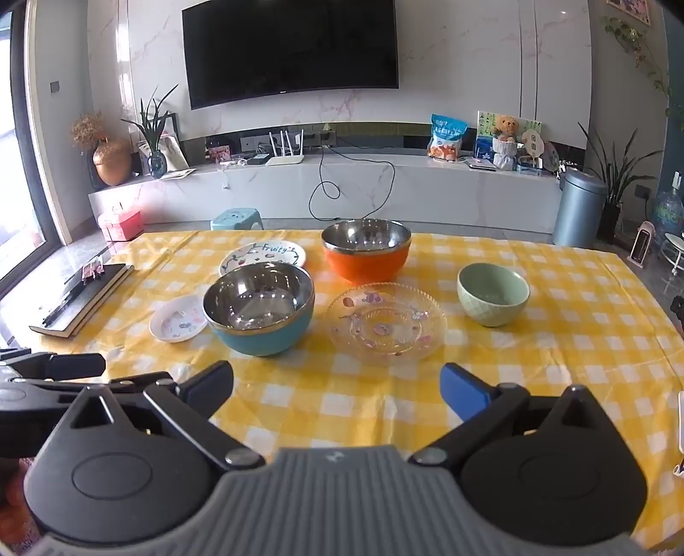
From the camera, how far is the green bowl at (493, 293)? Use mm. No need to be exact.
402 mm.
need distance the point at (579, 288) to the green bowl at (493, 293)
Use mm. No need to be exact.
201 mm.
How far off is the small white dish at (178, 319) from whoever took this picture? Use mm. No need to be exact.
419 mm.
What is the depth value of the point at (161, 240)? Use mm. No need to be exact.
659 mm.
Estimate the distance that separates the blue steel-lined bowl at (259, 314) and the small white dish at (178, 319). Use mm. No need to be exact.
148 mm.
